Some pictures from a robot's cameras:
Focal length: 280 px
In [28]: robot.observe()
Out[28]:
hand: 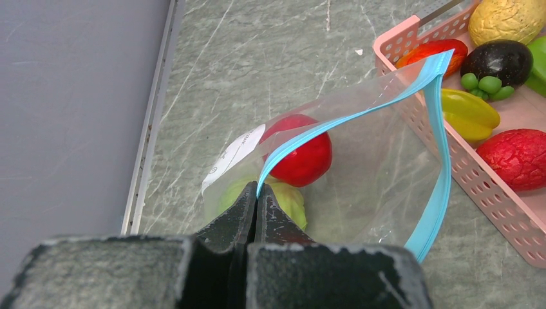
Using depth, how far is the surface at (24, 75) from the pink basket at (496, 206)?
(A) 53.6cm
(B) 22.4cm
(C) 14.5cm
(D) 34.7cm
A

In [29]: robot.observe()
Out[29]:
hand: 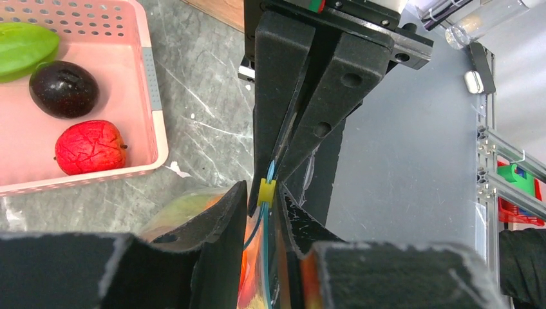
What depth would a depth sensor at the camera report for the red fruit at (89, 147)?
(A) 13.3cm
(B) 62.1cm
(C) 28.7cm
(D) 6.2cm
C

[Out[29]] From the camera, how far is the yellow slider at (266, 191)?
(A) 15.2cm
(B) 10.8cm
A

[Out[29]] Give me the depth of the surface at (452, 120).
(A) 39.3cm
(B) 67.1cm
B

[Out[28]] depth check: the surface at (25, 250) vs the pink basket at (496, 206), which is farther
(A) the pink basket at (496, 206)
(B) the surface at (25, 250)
B

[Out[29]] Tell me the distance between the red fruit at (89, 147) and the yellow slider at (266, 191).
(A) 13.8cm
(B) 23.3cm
B

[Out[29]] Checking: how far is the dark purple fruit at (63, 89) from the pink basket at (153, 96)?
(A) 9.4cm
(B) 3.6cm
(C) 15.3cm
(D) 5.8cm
A

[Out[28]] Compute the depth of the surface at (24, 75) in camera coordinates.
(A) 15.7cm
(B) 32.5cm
B

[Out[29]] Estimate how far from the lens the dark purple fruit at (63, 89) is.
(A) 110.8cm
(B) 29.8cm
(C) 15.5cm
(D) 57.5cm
B

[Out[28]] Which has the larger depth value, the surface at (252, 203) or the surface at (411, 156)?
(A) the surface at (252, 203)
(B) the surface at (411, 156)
B

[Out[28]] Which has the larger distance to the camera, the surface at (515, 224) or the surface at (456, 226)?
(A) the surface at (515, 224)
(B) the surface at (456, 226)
B

